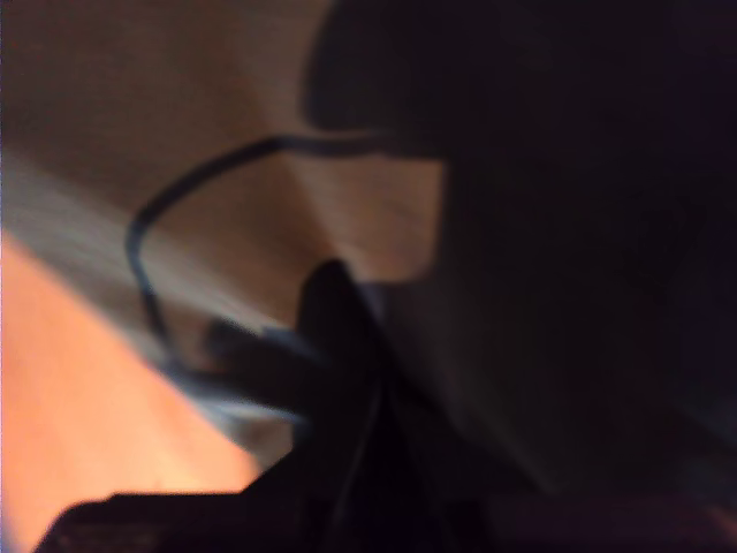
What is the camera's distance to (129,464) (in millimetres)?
178

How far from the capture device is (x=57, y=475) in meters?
0.187

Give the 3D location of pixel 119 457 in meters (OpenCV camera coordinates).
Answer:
(-0.087, 0.062, 0.178)

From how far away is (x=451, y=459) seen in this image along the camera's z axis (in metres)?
0.088

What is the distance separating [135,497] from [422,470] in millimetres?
44

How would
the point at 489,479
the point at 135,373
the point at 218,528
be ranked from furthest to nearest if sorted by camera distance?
the point at 135,373 > the point at 489,479 > the point at 218,528

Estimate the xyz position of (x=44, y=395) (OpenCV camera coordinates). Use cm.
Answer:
(-11.6, 4.2, 18.5)

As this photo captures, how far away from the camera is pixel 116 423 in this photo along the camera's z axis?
0.178 m

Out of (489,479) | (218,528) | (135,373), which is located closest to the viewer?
(218,528)

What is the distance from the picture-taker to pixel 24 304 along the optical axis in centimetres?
17.9

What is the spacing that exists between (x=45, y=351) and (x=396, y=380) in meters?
0.130

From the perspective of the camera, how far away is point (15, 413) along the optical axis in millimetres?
190

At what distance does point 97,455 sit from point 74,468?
0.012m

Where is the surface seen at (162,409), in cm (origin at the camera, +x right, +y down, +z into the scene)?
(-7.0, 4.4, 17.3)

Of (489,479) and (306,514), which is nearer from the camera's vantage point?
(306,514)

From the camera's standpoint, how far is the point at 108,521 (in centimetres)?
5.4

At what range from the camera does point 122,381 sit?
17.5 centimetres

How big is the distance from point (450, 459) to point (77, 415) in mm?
149

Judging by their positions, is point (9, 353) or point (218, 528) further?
point (9, 353)

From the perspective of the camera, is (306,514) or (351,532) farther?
(351,532)

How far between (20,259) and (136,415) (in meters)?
0.065

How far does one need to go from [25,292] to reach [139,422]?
59 mm

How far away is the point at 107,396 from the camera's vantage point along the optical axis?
0.582 ft
